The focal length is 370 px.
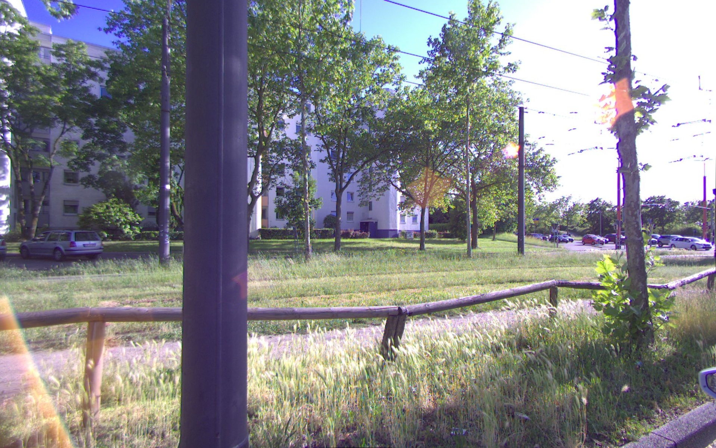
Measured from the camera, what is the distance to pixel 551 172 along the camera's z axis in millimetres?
33475

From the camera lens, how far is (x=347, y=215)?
5307 centimetres

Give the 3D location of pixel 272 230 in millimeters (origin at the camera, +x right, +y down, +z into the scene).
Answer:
(-9933, 358, 41082)

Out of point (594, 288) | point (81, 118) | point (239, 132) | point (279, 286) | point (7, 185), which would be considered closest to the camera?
point (239, 132)

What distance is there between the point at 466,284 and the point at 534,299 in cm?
176

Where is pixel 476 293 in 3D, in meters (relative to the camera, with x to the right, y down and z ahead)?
(2.37, 1.32, 7.54)

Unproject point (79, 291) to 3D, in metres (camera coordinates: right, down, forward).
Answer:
(-6.02, 1.33, 7.86)

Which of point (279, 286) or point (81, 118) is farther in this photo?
point (81, 118)

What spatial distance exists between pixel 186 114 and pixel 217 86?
204mm

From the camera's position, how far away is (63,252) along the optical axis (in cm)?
1744

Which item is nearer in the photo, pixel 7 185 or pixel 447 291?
pixel 447 291

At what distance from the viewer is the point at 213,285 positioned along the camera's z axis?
8.06 m

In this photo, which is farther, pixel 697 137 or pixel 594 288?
pixel 697 137

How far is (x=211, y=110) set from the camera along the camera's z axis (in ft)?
5.94

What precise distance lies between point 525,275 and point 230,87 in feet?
36.0

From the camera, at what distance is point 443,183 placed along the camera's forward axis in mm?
34884

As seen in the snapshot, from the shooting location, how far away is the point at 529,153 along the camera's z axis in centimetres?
3245

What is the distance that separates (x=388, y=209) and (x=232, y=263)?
41.6 metres

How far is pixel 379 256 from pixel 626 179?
12.5 metres

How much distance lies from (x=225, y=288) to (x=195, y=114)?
654 centimetres

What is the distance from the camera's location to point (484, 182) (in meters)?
35.0

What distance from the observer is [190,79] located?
6.11ft

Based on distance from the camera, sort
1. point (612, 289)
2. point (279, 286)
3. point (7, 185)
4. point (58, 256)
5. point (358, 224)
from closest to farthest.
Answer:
point (612, 289)
point (279, 286)
point (58, 256)
point (7, 185)
point (358, 224)
